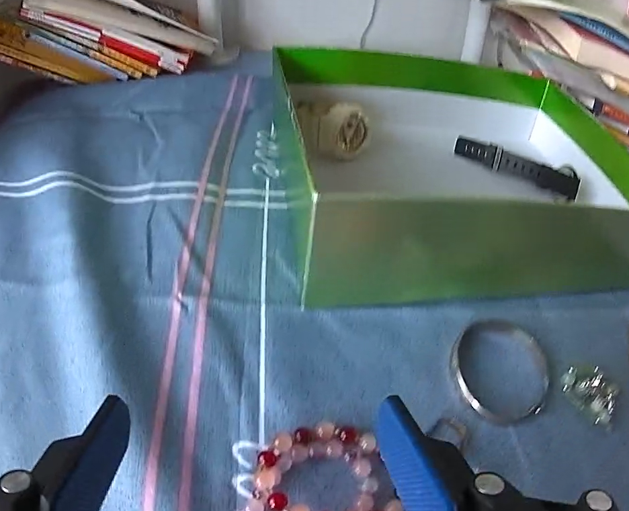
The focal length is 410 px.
From where this photo was taken, how far away is the green box at (486,256)? Answer in centimetres. Digits only.
Answer:
19.9
What is the depth value of the black watch at (517,169)? Answer in centimetres. Digits only.
Answer:
30.7
From the camera's point of view, is the surface at (42,19) or the blue striped cloth at (16,303) farther away?
Answer:
surface at (42,19)
For the surface at (54,131) and the surface at (572,309), how much farther from the camera is the first? Answer in centimetres. Digits only.
Answer:
10.2
Which is more close to camera, the surface at (254,3) or the cream watch at (339,125)?
Answer:
cream watch at (339,125)
Need depth of the surface at (437,391) from the camera. Answer in centimetres. Digits only.
Answer:
18.7
How far does the black watch at (517,169) sit from the surface at (54,131)? Answer in centimetres. Digits only.
Answer:
42.1
